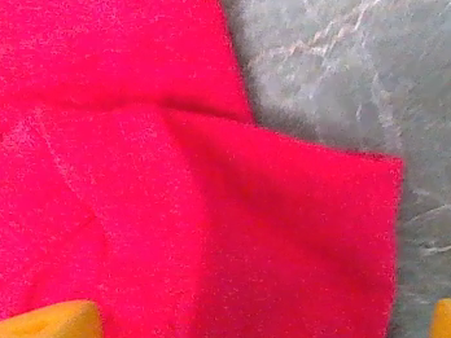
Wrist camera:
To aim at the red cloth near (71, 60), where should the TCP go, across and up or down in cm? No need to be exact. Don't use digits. left by five centimetres, up by three centimetres
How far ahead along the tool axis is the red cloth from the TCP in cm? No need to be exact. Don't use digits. five centimetres
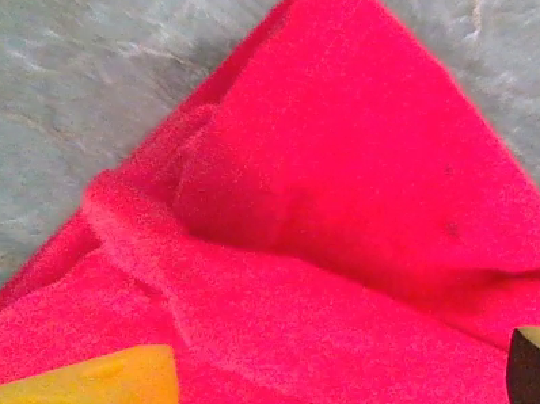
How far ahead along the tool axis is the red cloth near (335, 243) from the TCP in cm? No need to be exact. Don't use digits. seven centimetres
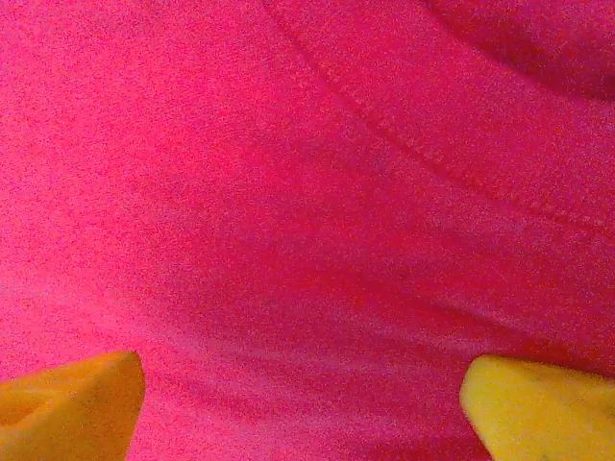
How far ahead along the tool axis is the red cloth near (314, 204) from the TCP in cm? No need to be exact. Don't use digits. one centimetre
